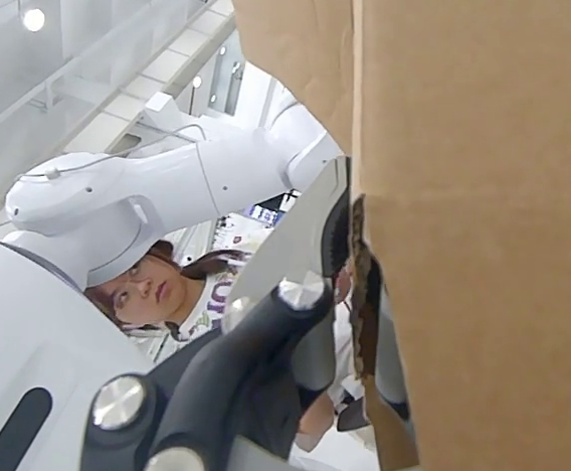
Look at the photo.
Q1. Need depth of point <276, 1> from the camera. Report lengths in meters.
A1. 0.151 meters.

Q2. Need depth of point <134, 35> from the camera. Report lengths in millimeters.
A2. The camera is 6146 millimeters from point <134, 35>.

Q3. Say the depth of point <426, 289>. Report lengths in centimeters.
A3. Roughly 6.5 centimeters.

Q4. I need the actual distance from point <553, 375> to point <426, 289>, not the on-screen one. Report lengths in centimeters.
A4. It comes to 2.0 centimeters.

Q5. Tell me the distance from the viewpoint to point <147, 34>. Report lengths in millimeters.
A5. 6309 millimeters from the camera.

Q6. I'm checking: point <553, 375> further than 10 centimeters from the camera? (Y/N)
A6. N

